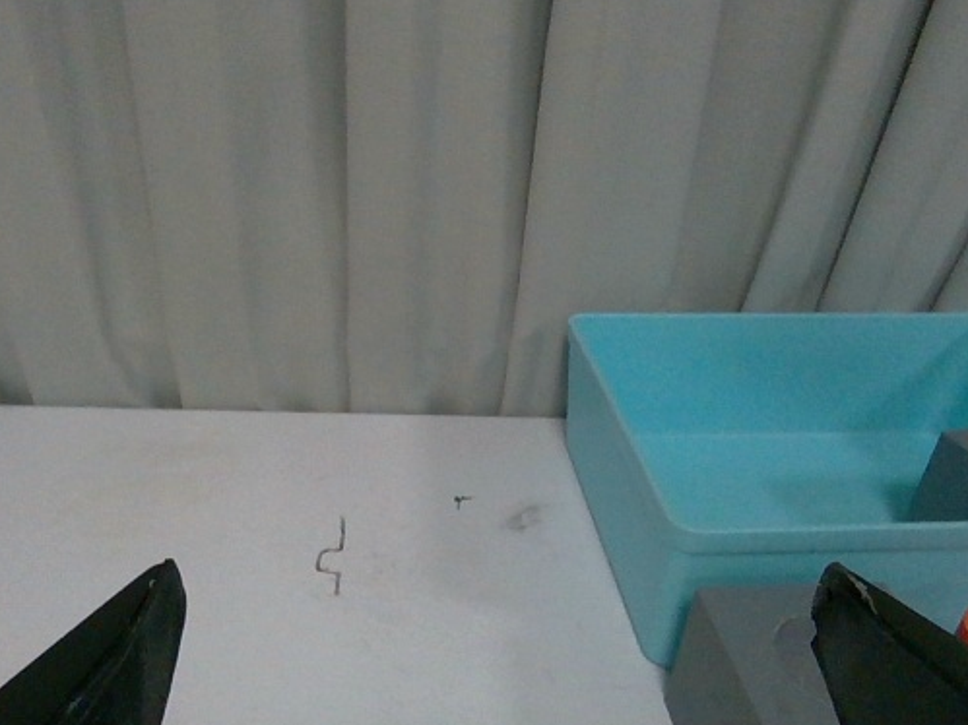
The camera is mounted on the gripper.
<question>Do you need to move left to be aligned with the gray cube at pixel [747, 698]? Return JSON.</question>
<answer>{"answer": false}</answer>
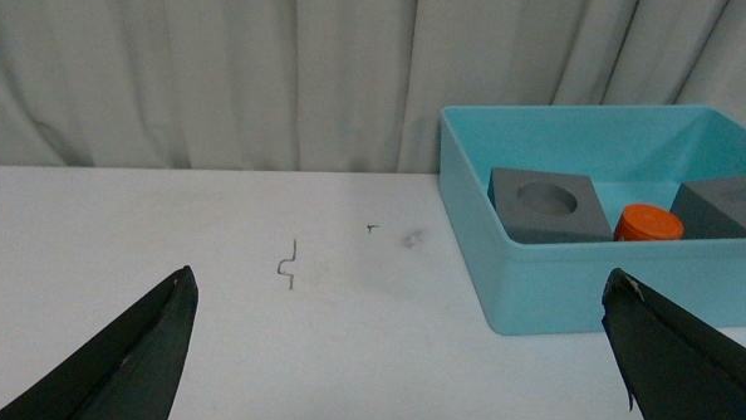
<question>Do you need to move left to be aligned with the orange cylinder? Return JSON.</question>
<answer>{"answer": false}</answer>
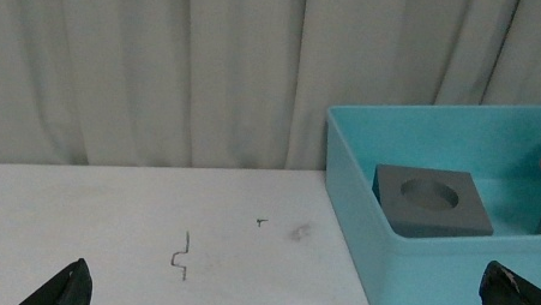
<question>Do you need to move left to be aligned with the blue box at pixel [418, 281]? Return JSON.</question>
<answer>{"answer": false}</answer>
